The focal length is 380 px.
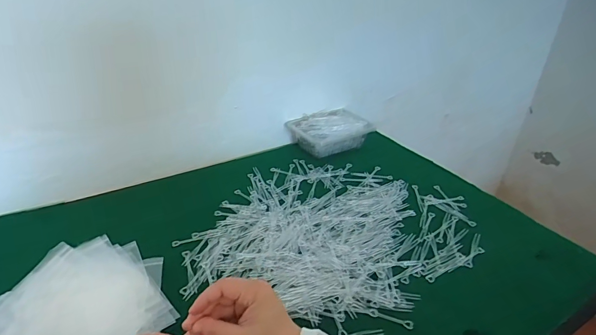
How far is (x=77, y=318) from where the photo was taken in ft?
1.516

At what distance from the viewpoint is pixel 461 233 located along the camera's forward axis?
2.076 ft

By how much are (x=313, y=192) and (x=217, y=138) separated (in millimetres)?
243

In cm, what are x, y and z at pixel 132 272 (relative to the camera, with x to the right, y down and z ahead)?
(-22.8, 14.5, 51.9)

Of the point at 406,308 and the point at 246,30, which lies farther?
the point at 246,30

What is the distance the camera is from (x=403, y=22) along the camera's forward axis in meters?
1.341

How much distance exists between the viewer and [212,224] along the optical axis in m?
0.636

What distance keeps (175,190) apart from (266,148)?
0.229 m

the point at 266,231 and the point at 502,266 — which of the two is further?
the point at 502,266

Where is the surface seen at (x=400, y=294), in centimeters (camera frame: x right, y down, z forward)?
(14.2, 17.6, 52.2)

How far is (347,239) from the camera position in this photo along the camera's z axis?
0.604 meters

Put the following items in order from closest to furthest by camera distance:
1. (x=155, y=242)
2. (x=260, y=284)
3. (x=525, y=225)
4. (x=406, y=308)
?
1. (x=260, y=284)
2. (x=406, y=308)
3. (x=155, y=242)
4. (x=525, y=225)

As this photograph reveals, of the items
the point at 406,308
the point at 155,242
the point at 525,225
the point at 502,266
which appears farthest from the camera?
the point at 502,266

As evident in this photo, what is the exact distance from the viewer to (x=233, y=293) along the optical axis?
0.367m

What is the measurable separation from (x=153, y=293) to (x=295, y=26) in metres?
0.626

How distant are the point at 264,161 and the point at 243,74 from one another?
0.629ft

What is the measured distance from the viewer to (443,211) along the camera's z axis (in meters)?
0.679

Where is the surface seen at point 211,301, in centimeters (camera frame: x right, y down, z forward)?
(-8.5, 13.1, 36.9)

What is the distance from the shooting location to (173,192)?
0.699 meters

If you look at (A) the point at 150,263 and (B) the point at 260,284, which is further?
(A) the point at 150,263

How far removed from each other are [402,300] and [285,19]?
0.632 metres

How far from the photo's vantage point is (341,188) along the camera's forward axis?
2.411 ft

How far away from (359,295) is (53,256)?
429 mm
